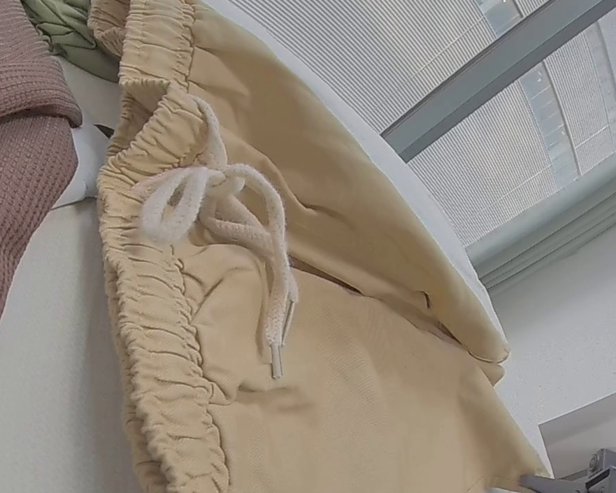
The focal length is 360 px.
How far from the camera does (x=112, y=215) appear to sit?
0.350ft

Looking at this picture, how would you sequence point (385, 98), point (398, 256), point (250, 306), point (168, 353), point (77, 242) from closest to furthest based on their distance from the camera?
point (168, 353) < point (77, 242) < point (250, 306) < point (398, 256) < point (385, 98)

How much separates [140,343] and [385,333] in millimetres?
164

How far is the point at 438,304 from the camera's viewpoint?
0.24 metres

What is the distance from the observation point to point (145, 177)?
12.1 centimetres

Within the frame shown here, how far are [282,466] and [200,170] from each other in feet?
0.35

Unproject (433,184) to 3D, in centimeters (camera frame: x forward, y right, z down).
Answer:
(167.2, 55.4, -28.3)

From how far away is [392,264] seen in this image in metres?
0.21

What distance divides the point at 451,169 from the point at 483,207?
0.32m

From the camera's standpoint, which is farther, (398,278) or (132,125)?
(398,278)

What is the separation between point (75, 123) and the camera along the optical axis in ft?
0.43

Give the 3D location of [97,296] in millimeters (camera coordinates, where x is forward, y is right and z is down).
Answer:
(105, -68, 14)

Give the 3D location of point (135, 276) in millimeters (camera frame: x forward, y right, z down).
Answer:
(99, -50, 7)

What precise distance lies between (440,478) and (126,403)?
0.22 m

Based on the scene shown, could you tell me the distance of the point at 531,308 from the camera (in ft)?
6.32

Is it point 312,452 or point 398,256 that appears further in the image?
point 398,256

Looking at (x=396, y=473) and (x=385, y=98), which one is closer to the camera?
(x=396, y=473)

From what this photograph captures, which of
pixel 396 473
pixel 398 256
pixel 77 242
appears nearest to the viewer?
pixel 77 242

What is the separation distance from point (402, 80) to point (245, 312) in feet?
4.99

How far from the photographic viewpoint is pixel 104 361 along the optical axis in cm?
9.3

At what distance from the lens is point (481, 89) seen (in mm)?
1366

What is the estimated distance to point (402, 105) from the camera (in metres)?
1.52

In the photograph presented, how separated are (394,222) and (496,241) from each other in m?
1.86
